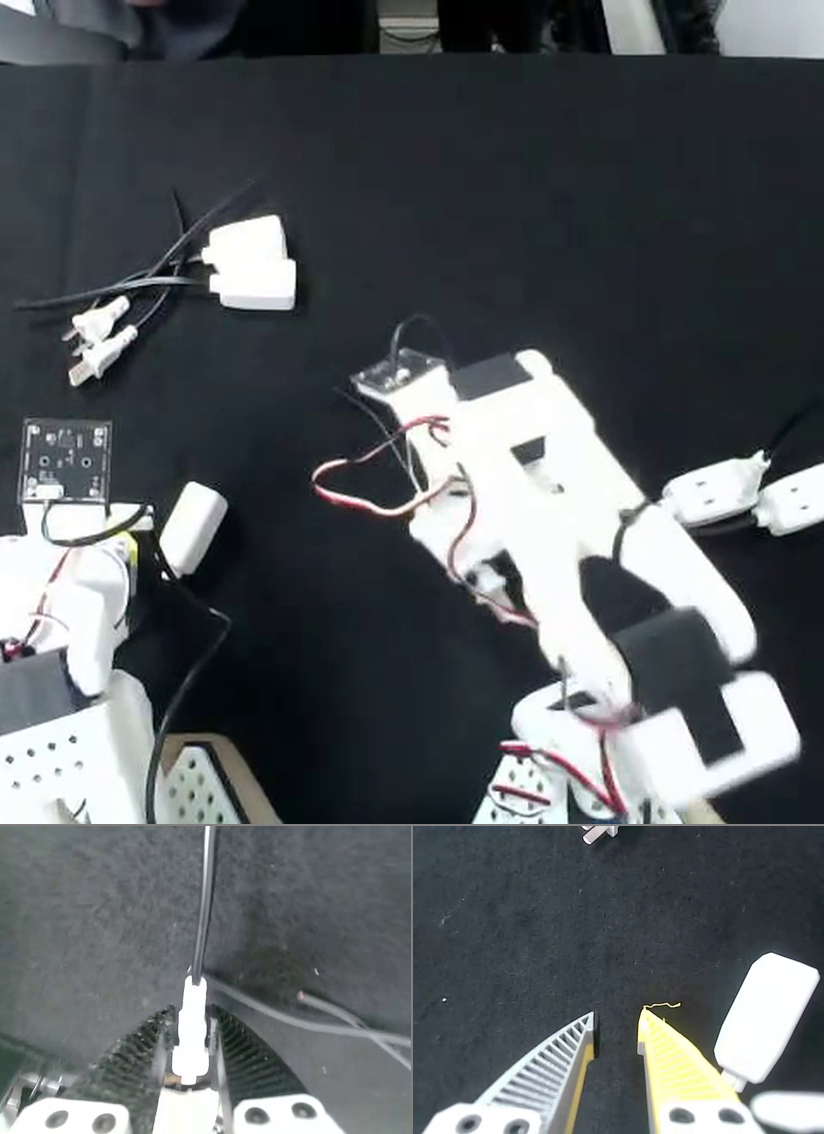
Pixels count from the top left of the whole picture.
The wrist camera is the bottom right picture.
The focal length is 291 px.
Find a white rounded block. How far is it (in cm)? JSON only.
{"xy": [765, 1015], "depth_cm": 11.3}
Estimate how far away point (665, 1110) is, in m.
0.077
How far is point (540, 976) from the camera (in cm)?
16.3
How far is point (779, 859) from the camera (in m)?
0.149
